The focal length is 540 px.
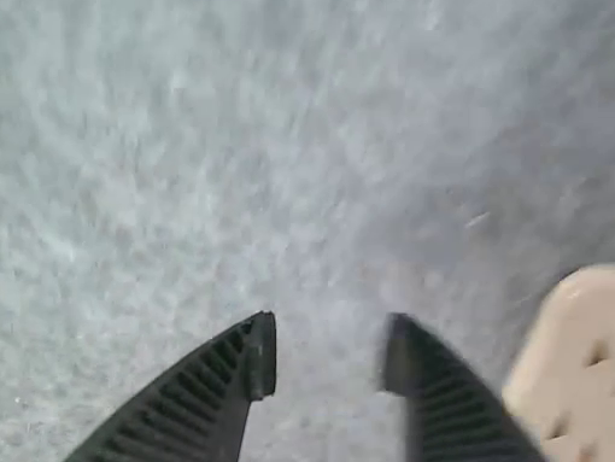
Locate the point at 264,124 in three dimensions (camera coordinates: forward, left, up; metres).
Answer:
(0.172, 0.013, 0.033)

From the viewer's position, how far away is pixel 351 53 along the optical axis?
0.169 m

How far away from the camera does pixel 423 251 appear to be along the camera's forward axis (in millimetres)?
186

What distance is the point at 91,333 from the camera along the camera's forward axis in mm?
184

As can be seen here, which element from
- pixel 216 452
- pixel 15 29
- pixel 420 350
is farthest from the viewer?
pixel 15 29

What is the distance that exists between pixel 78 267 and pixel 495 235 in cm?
13.9

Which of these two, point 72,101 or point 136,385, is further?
point 136,385

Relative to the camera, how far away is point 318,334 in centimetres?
18.9

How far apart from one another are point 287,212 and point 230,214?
1.8 centimetres

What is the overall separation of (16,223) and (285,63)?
0.098 m

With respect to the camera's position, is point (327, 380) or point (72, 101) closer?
point (72, 101)

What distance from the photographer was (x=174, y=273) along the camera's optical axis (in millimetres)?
181

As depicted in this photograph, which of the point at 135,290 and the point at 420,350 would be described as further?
the point at 135,290

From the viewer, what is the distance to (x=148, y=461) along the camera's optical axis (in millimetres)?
82

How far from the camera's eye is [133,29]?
0.164 m

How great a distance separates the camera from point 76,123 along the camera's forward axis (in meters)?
0.168

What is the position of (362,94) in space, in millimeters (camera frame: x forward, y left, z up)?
(172, -17, 43)

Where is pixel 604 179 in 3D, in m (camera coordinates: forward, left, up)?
(0.185, -0.101, 0.018)

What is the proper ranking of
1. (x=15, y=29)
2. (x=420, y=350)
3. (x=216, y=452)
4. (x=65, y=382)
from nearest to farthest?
(x=216, y=452)
(x=420, y=350)
(x=15, y=29)
(x=65, y=382)

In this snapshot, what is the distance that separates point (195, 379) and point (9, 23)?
0.124 metres

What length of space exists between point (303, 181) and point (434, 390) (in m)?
0.090

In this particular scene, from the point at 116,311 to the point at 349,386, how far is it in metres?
0.085

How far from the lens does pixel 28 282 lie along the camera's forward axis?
179 mm
